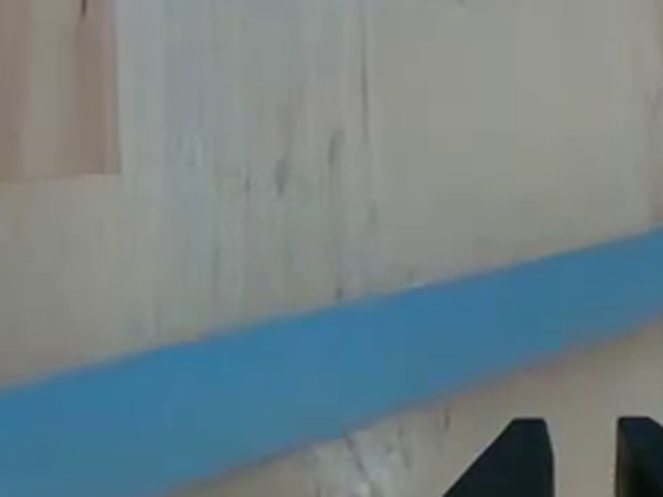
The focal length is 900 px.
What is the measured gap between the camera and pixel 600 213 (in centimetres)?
14.5

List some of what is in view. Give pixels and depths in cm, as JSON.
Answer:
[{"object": "grey-blue spoon", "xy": [459, 332], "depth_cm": 13.6}]

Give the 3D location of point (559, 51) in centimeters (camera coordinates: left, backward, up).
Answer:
(-3.9, -15.2, 3.4)

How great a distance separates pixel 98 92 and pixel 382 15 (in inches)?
1.95

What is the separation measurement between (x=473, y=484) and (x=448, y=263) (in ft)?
0.222

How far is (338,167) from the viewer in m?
0.154

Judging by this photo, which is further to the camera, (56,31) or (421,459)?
(56,31)

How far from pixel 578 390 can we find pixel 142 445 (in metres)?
0.067

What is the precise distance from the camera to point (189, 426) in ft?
0.462

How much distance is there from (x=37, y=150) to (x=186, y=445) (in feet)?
0.188

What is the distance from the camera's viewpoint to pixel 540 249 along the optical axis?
0.477ft

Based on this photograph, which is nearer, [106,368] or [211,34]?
[106,368]

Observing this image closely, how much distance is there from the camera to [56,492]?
14.1 cm

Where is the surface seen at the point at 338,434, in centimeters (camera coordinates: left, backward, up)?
(-0.1, -14.1, -2.9)

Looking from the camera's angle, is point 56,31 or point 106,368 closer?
point 106,368

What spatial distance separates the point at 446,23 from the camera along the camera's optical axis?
0.512ft

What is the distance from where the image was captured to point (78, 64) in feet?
0.542

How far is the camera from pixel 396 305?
0.451 feet
